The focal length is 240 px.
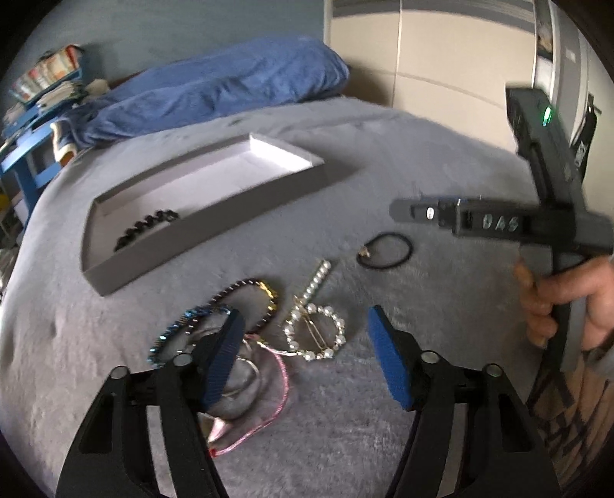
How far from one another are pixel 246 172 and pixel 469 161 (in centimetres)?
47.2

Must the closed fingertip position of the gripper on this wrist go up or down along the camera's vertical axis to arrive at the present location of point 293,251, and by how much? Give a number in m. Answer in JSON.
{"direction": "up", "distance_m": 0.037}

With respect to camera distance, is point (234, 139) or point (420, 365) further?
point (234, 139)

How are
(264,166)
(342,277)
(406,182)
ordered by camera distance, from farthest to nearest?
(264,166) > (406,182) > (342,277)

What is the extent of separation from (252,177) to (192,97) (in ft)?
2.52

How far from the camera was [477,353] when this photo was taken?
127 mm

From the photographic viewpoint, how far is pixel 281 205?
26.2cm

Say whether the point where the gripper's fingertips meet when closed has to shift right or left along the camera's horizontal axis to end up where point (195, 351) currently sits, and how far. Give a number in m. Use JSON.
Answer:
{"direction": "left", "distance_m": 0.042}

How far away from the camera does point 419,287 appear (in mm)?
176

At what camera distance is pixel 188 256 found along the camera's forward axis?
8.05 inches

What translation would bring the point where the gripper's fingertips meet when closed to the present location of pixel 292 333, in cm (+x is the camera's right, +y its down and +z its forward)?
(-1.0, 1.8, 1.8)

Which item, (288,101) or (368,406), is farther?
(288,101)

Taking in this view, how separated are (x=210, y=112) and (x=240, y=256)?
0.88 m

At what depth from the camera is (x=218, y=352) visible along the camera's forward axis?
79 mm

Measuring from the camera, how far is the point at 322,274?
0.19m

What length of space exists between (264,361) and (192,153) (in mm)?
333

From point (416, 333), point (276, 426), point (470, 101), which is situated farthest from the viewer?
point (470, 101)

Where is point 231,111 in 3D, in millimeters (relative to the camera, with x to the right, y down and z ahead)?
(-313, -584, 812)

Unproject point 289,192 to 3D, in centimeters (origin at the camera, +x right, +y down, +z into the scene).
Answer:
(-1.9, -6.8, 25.8)

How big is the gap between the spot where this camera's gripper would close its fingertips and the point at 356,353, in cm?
4.4

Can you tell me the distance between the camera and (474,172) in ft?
1.21

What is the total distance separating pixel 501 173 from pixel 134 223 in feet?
2.30

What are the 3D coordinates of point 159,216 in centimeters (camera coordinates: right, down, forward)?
(-17.4, -4.3, 23.7)

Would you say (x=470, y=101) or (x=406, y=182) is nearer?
(x=406, y=182)

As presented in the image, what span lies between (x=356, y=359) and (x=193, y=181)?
12.62 inches

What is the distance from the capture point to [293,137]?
1.537 feet

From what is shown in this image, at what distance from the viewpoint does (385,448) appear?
0.297 feet
